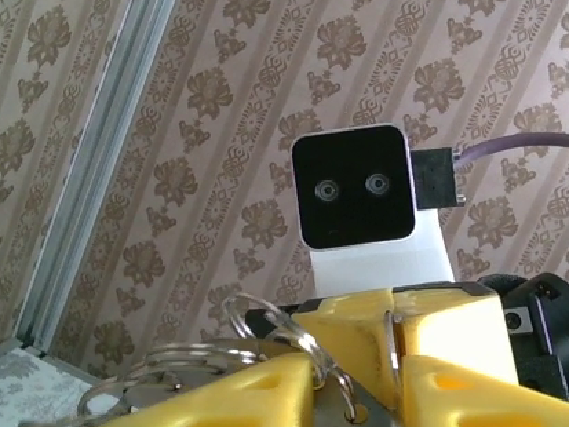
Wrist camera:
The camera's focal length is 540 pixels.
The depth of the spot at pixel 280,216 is 75.9 cm.
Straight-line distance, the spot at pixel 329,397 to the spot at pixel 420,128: 63.0 cm.
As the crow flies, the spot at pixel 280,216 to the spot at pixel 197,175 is 13.2 cm.
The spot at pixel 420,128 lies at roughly 69.2 cm from the camera.
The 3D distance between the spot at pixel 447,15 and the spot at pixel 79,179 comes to 55.5 cm.
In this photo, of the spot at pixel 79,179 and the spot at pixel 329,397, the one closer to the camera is the spot at pixel 329,397.
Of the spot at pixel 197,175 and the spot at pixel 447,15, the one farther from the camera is the spot at pixel 197,175.
